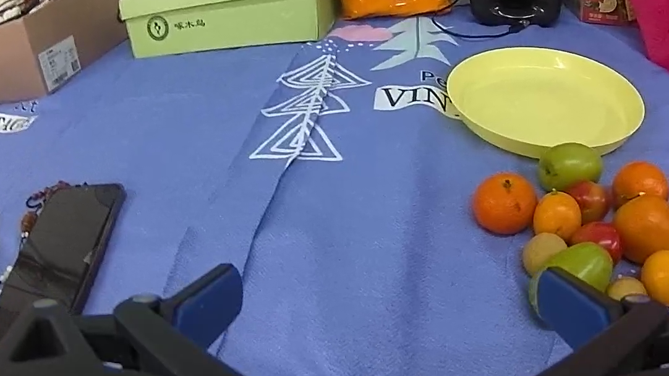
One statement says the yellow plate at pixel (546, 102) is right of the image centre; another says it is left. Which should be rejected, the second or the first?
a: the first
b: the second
b
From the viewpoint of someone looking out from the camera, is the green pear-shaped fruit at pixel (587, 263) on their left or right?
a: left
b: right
b
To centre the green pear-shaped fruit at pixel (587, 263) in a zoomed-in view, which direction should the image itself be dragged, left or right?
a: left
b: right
a
